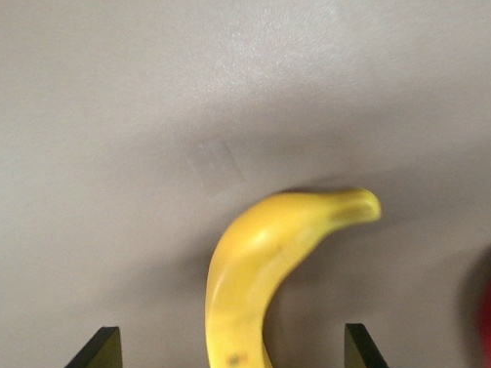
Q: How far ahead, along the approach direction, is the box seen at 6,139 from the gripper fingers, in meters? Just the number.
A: not visible
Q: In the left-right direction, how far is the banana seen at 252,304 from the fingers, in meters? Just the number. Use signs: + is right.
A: +0.007
